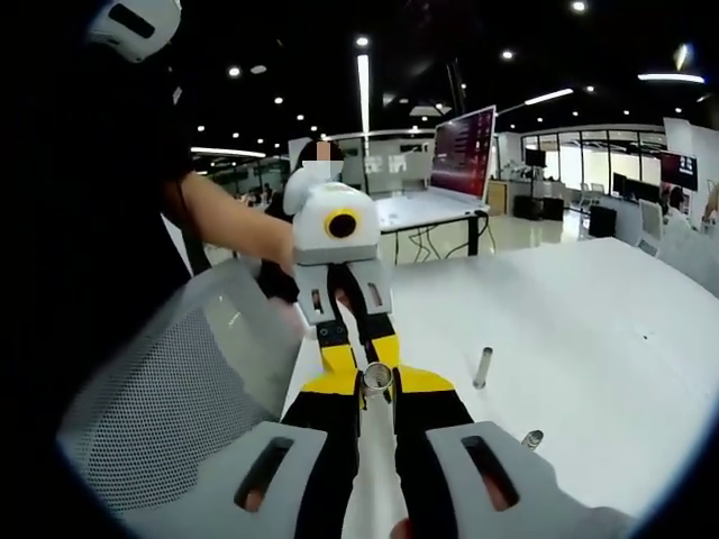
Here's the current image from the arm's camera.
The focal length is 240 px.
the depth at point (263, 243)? About 0.269 m.
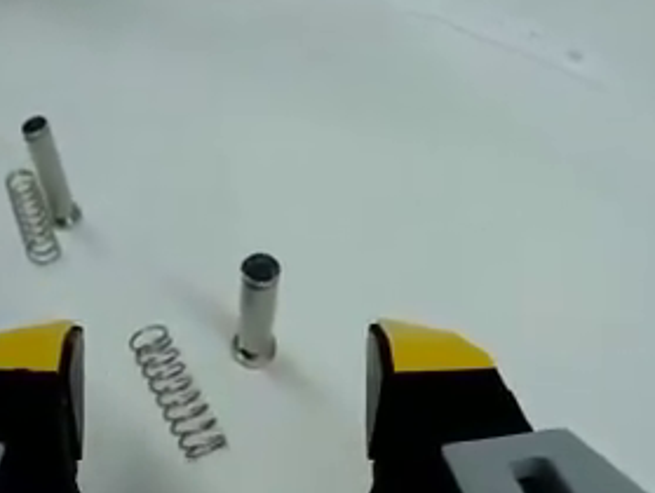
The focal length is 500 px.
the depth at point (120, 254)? About 0.207 m.
